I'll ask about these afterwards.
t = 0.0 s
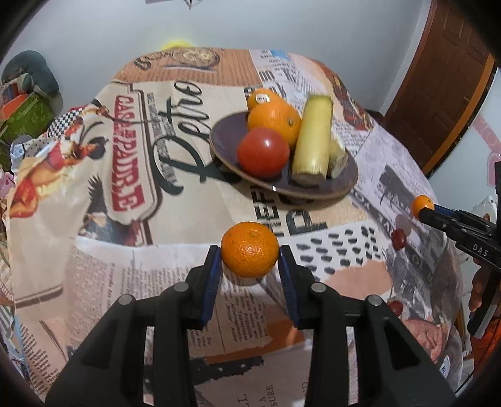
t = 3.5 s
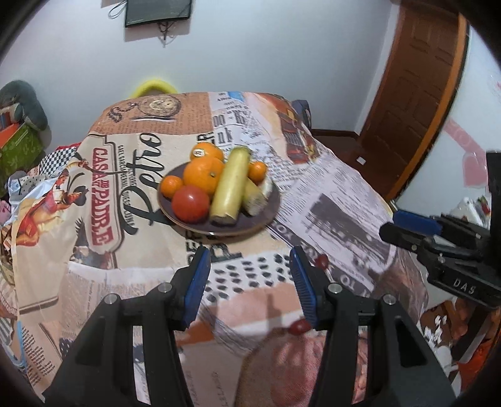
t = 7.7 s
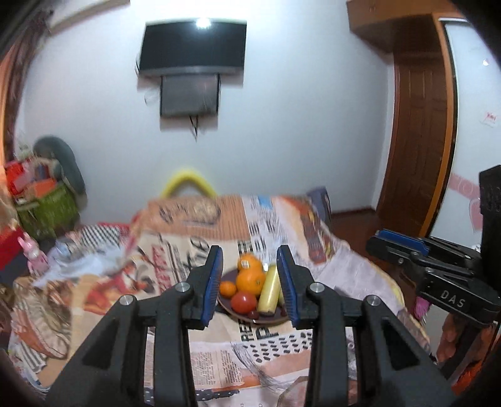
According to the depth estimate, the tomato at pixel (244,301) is 31.8 cm from the camera.
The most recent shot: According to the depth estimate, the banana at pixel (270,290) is 33.8 cm from the camera.
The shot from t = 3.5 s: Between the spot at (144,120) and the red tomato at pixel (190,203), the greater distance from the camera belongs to the spot at (144,120).
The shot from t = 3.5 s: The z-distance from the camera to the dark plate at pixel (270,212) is 27.8 cm.
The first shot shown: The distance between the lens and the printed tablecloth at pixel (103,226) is 14.1 cm.
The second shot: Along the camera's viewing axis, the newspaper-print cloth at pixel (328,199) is 33.8 cm out.
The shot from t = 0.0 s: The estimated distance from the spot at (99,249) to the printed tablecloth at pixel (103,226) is 2.3 cm.
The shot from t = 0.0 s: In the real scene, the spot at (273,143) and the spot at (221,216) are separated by 8.2 cm, point to point.
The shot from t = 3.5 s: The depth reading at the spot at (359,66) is 130.4 cm.
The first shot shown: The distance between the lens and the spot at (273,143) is 16.6 cm.
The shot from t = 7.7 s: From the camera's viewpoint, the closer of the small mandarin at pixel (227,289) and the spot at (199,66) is the small mandarin at pixel (227,289).
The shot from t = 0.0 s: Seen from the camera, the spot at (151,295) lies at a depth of 12.6 cm.
